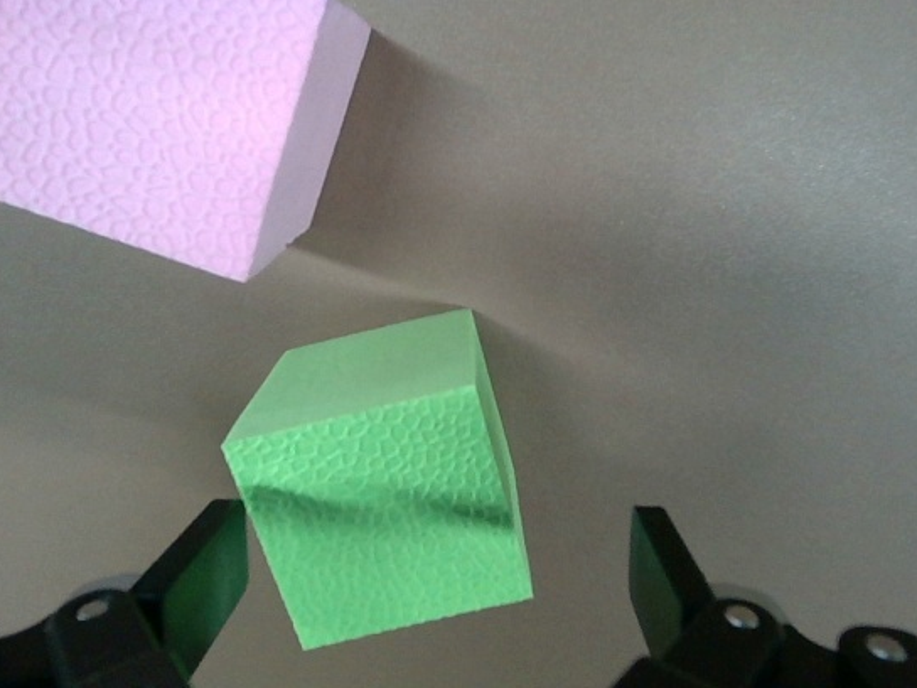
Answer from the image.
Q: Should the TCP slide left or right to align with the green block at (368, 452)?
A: Left.
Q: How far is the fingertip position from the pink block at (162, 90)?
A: Around 11.9 centimetres.
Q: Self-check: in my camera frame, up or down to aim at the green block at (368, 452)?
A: Up.
